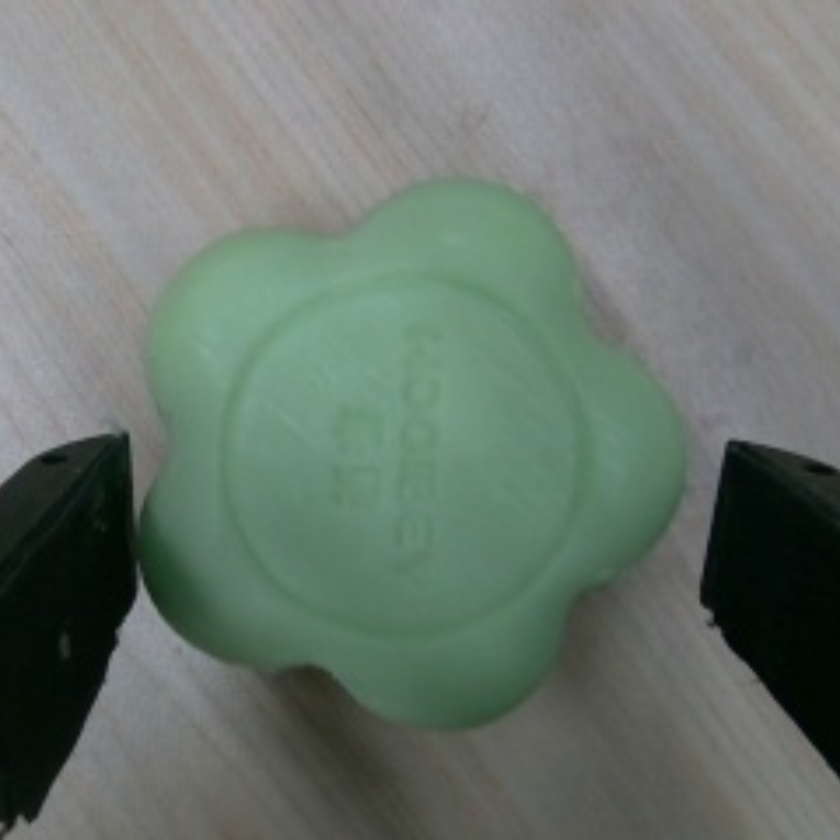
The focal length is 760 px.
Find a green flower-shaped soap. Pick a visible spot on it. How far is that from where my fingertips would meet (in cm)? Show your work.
Where the fingertips would meet: pixel (404, 478), depth ≈ 11.2 cm
Green flower-shaped soap: pixel (411, 453), depth ≈ 8.0 cm
Forward = object depth − fingertip depth = 8.0 − 11.2 = -3.2 cm
Right of the fingertips ≈ -0.2 cm
Down from the fingertips ≈ -0.5 cm
Straight-line distance = √(forward² + right² + down²) = √((-3.2)² + (-0.2)² + (-0.5)²) = 3.2 cm
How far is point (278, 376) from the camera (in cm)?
8.0
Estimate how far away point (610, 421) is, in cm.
8.1
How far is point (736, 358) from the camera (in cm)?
11.5
